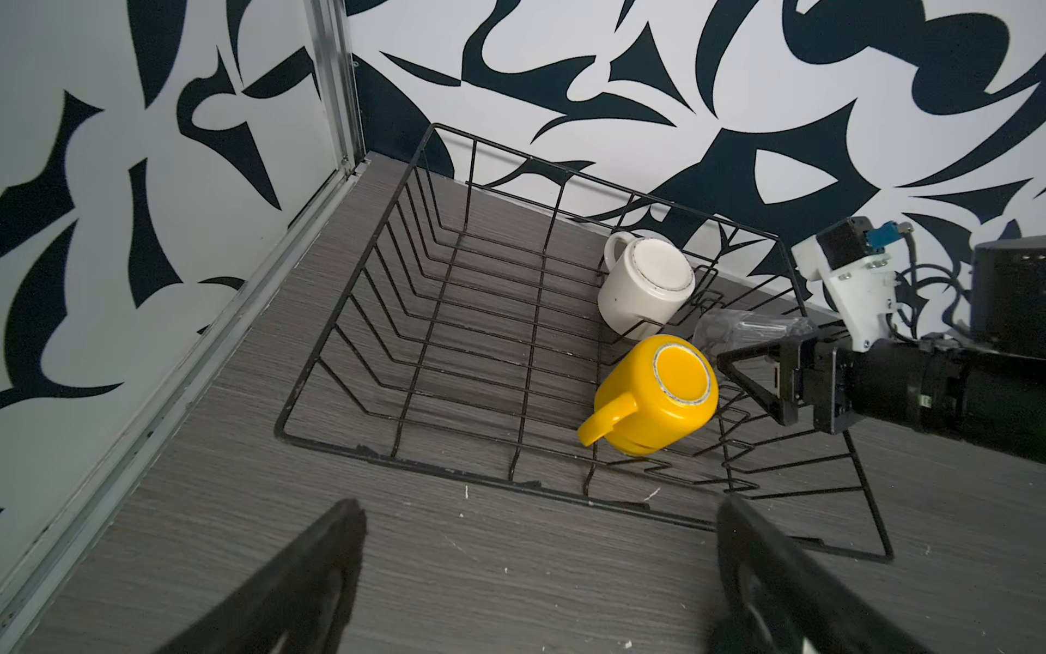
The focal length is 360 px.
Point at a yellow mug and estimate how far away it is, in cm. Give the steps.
Location: (659, 393)
Endpoints: (614, 445), (700, 352)
Size in the image = √((700 - 614)² + (445 - 352)²) = 127 px
Actual size ≈ 10.7 cm
Distance = focal length × actual size / size in the image = 360 × 10.7 / 127 = 30.3 cm
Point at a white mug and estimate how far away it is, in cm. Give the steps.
Location: (648, 287)
Endpoints: (605, 279), (688, 298)
Size in the image = √((688 - 605)² + (298 - 279)²) = 85 px
Actual size ≈ 9.0 cm
Distance = focal length × actual size / size in the image = 360 × 9.0 / 85 = 38.1 cm
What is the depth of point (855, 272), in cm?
26.3
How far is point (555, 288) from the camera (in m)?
0.478
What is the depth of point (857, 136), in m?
0.445
